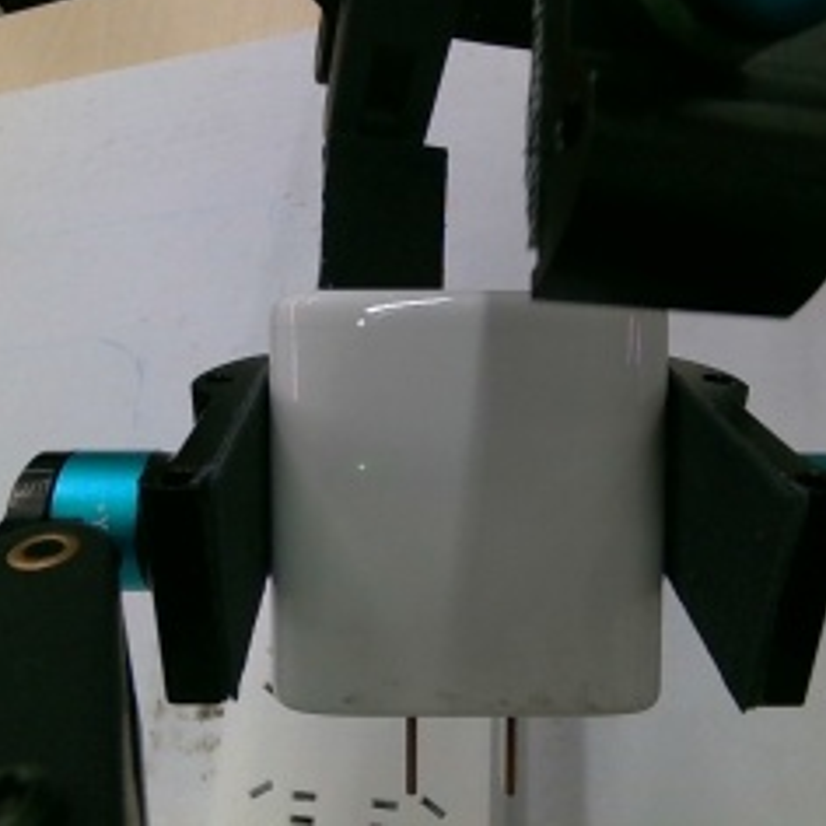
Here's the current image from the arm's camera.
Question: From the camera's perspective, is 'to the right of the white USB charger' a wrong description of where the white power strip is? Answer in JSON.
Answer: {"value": "yes"}

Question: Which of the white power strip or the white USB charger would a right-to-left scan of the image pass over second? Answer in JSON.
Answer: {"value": "the white power strip"}

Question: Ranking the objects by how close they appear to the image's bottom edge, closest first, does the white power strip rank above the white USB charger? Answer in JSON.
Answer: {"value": "yes"}

